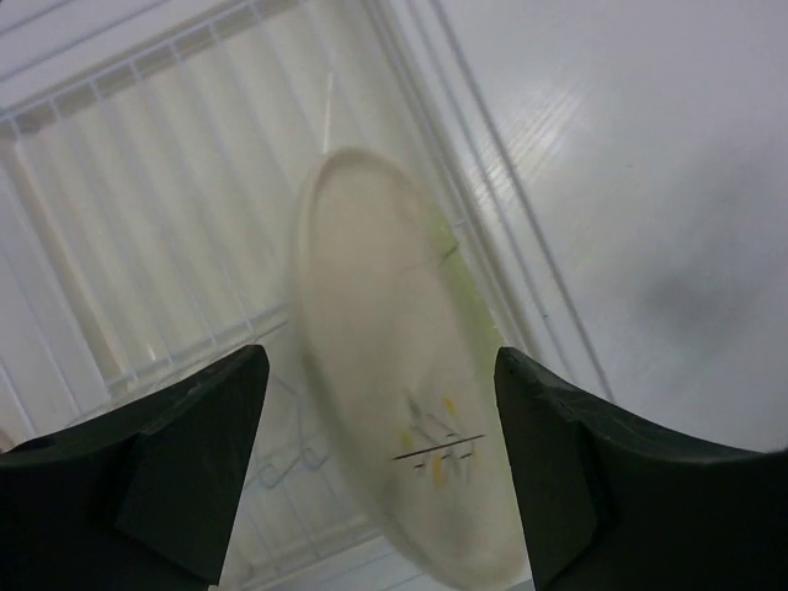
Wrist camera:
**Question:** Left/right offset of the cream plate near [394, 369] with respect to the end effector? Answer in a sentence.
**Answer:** That's 5 millimetres to the right.

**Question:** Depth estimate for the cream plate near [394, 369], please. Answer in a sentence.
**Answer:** I'd estimate 186 millimetres.

